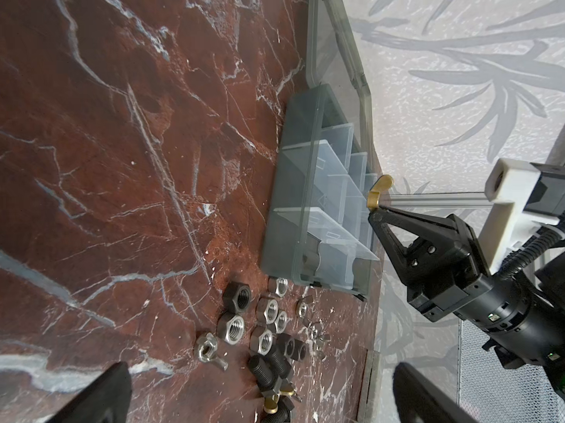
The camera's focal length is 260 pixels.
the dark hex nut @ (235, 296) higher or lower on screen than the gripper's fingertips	higher
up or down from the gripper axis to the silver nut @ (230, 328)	down
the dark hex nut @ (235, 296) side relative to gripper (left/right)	left
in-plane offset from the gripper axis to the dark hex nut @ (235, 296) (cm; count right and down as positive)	[-2.2, 6.1]
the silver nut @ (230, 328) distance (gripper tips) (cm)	14.9
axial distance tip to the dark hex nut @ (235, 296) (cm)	11.6
